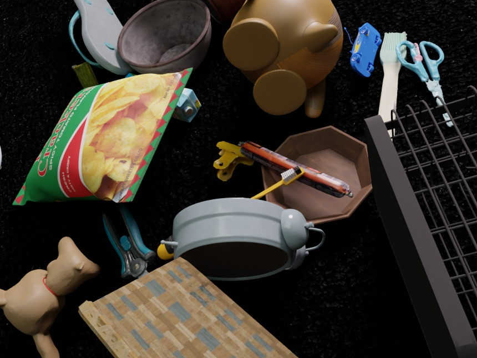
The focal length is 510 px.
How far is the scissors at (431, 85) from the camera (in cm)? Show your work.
Edges: (395, 46), (453, 123)
True size parallel to the image plane: about 11.7 cm
Size in the image = sqrt((453 - 395)^2 + (123 - 46)^2) = 96 px
Distance from the camera = focal length * true size / size in the image = 510 * 11.7 / 96 = 62.2 cm
